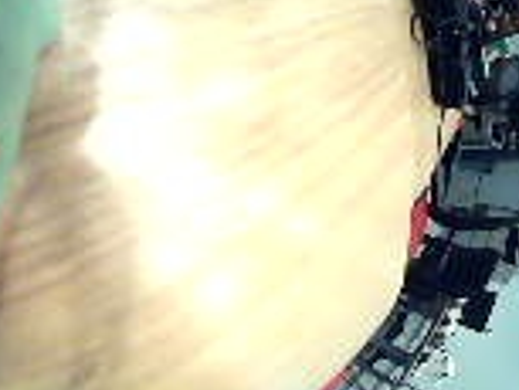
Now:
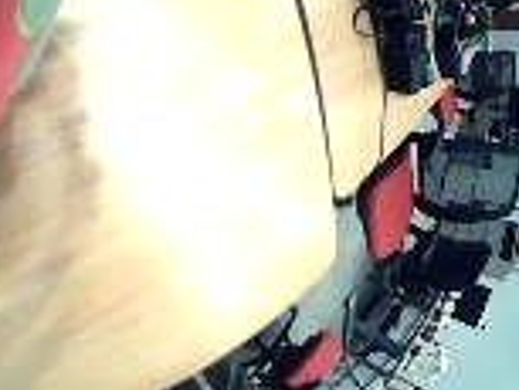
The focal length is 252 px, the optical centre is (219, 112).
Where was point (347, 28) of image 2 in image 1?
[403, 36]
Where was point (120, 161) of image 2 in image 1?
[205, 264]
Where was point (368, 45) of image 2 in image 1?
[420, 55]
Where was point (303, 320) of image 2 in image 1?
hidden
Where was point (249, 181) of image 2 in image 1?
[352, 244]
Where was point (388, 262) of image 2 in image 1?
hidden
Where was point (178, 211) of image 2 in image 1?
[276, 307]
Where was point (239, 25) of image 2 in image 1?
[353, 30]
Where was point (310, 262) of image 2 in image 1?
[380, 309]
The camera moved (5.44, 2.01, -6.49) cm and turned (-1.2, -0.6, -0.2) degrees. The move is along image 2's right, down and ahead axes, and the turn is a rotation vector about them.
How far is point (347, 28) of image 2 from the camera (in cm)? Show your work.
Same point in image 1: (403, 36)
Lens distortion: too large to triangulate
Depth ≈ 31.6 cm
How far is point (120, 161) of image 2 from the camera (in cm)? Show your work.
Same point in image 1: (205, 264)
Lens distortion: too large to triangulate
Depth ≈ 14.3 cm
